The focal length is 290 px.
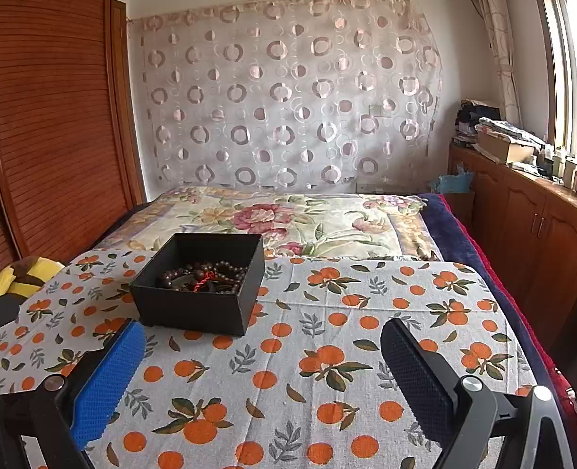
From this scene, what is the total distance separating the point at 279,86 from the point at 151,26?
3.928ft

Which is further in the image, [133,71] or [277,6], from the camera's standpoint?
[133,71]

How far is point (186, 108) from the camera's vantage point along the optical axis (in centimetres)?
200.4

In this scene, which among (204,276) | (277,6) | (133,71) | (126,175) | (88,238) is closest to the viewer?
(204,276)

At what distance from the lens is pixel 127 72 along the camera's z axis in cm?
183.2

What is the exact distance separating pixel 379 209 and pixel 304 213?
0.353 metres

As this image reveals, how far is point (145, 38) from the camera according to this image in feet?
5.704

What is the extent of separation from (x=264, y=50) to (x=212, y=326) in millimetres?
2065

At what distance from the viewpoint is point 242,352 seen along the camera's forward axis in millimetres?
268

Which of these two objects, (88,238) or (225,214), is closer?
(88,238)

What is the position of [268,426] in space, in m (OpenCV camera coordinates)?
(-0.013, 0.152, 0.195)

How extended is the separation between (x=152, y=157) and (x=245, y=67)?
3.484ft

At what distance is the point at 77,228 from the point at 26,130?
1.524ft

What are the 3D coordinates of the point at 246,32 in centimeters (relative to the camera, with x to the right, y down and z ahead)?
(-27.0, -146.9, 172.9)

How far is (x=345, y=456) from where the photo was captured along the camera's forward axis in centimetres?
16.7

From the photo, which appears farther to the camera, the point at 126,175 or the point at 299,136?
the point at 299,136

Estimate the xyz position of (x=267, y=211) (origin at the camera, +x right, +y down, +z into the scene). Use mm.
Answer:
(-95, -103, 1300)

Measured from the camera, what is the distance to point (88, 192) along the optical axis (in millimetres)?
1016

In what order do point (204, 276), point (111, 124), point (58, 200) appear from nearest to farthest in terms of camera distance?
point (204, 276), point (58, 200), point (111, 124)

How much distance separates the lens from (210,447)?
17.5 centimetres

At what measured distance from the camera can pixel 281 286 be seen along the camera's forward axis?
36.7 centimetres

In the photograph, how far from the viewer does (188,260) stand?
0.392 m

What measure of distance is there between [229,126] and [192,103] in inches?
13.89
